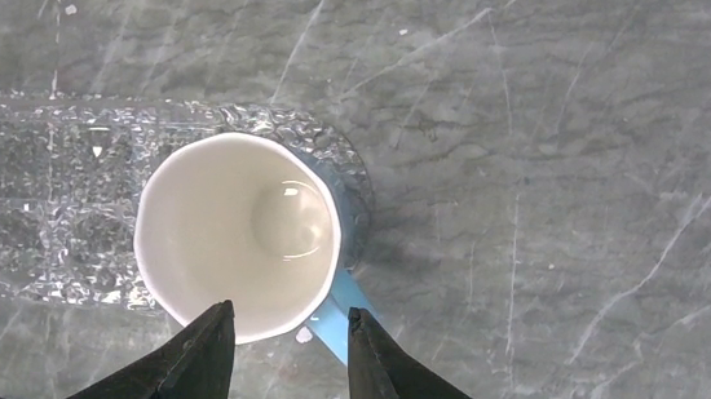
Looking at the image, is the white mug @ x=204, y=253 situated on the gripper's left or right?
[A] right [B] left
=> B
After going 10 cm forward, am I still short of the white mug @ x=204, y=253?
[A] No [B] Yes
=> A
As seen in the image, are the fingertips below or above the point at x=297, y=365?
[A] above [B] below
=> A
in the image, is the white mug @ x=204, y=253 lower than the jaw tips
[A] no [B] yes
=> A
